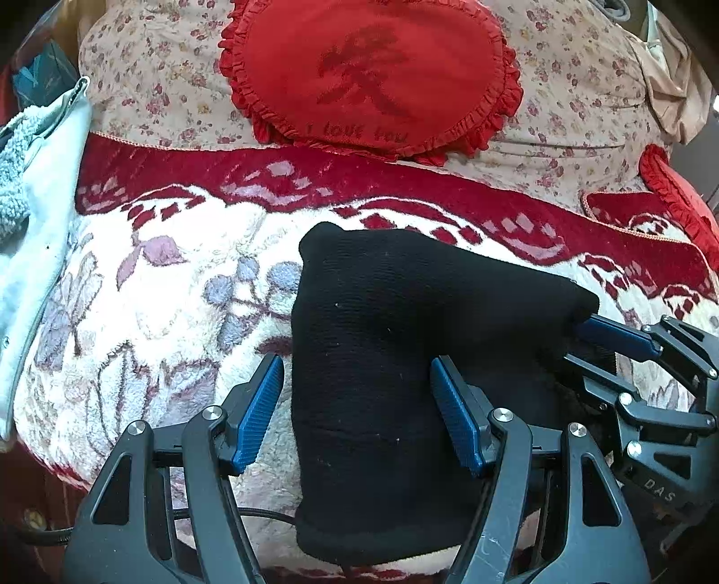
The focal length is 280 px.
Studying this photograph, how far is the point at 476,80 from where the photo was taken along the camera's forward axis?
0.26 metres

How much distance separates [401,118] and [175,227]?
295mm

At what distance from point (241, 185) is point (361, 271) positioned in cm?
18.5

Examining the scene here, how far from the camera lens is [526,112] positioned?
1.147 ft

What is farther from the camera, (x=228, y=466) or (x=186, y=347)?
(x=186, y=347)

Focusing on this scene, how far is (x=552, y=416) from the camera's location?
0.12m

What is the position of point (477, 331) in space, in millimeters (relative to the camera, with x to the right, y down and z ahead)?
(58, 17, 123)

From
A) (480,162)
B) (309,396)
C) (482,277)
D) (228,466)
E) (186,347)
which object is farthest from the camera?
(480,162)

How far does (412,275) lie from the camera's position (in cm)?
11.5

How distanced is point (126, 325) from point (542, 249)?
38.0cm

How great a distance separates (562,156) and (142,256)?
0.67m

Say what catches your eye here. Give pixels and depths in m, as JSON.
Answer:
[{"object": "fleecy white-and-red flowered blanket", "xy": [157, 291], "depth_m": 0.169}, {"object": "black knitted pants", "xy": [381, 382], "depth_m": 0.104}]

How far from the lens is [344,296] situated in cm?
11.1

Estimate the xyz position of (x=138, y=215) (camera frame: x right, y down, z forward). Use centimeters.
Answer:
(-22.5, -8.2, 21.2)

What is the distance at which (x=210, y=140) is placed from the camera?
362mm

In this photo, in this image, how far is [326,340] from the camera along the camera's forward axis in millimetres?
107

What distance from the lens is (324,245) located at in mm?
129

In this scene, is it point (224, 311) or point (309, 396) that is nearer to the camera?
point (309, 396)
